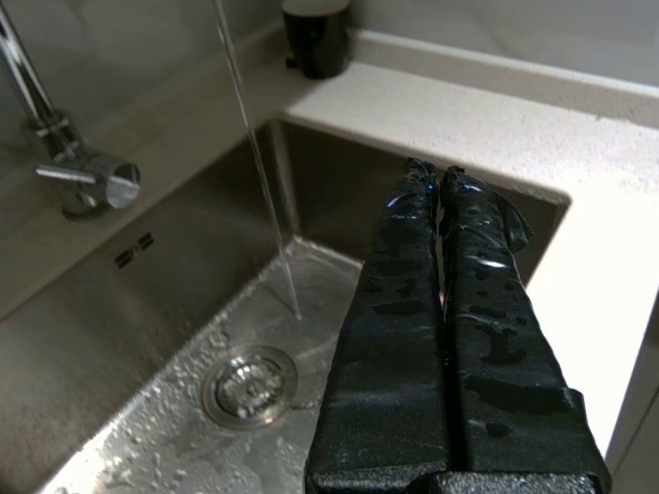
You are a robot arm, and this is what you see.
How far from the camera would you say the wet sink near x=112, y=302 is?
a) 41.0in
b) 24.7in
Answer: b
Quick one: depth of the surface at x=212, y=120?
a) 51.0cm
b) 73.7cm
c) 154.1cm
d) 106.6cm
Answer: b
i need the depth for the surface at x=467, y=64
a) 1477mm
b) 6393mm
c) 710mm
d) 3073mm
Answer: c
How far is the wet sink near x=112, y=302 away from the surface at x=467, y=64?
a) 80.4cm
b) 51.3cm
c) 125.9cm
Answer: b
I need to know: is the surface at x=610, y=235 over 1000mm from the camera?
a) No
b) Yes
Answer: a
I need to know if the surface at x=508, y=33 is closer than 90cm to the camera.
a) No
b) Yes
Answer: b
